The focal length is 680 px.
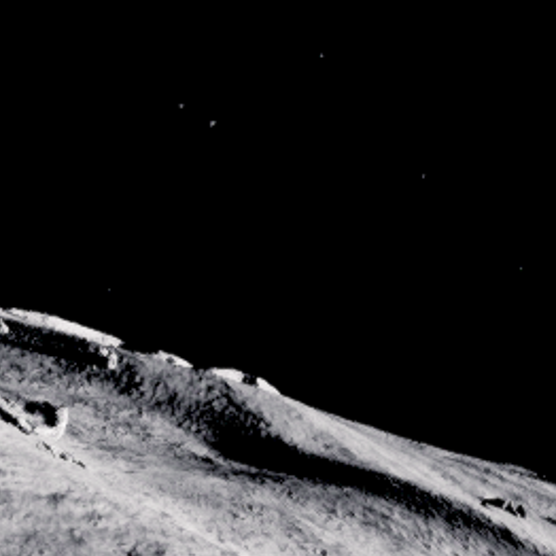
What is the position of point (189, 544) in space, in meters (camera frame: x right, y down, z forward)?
(-2.44, 7.26, 18.24)

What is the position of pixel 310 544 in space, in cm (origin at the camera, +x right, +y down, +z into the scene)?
(182, 1601, 4058)

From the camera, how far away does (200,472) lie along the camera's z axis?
62811 millimetres

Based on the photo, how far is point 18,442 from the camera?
19523 mm

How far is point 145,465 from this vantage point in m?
50.2

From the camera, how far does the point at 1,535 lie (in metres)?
12.2

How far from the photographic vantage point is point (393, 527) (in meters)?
64.0

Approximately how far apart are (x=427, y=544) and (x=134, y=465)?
96.9 ft

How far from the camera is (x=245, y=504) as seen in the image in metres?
46.2

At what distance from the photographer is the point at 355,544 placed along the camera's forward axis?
163ft

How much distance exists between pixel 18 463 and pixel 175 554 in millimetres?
5001

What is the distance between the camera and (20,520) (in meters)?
13.4

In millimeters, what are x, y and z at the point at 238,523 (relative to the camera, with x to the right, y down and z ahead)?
(-2355, 14070, 38516)

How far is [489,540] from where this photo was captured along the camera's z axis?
238 ft
